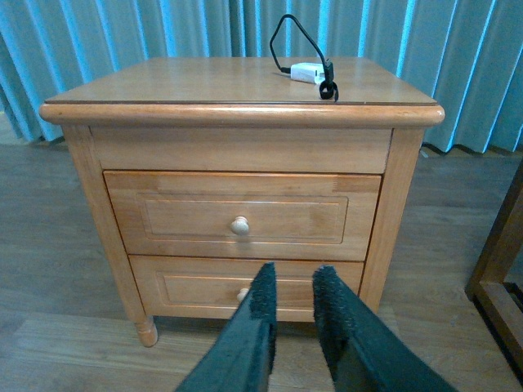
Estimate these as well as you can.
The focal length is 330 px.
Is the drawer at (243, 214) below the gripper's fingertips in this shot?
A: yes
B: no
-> B: no
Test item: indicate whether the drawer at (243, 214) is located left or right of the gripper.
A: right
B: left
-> B: left
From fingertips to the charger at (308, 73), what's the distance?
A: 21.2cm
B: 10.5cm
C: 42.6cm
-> C: 42.6cm
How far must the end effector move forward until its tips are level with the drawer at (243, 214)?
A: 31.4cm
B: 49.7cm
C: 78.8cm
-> A: 31.4cm
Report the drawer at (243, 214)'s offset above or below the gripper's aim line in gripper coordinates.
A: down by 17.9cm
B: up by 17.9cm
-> A: down by 17.9cm
